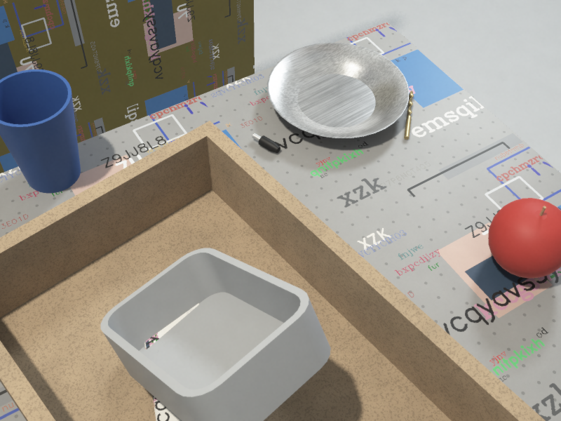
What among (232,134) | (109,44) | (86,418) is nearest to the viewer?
(86,418)

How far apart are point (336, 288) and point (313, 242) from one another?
0.043 metres

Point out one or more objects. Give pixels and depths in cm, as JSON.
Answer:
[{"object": "cup", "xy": [43, 139], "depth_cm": 62.8}]

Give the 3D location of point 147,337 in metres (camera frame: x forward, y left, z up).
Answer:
(0.550, 0.101, -0.097)

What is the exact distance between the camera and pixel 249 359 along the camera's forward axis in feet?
1.403

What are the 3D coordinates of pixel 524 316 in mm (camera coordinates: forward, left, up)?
(617, -208, -90)

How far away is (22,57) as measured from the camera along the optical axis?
1025 millimetres

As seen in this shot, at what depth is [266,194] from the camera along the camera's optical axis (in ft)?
1.985

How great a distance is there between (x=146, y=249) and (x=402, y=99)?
30.8 centimetres

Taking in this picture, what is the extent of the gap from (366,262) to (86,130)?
2.468 ft

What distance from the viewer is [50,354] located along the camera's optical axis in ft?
1.910

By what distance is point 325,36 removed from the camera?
199.3 centimetres

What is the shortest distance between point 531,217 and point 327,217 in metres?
0.181

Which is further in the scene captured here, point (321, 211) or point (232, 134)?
point (232, 134)

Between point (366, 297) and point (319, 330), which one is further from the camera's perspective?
point (366, 297)

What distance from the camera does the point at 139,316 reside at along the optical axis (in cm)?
54.2

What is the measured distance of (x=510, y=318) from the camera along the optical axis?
0.615 meters

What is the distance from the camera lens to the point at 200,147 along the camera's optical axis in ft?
2.110
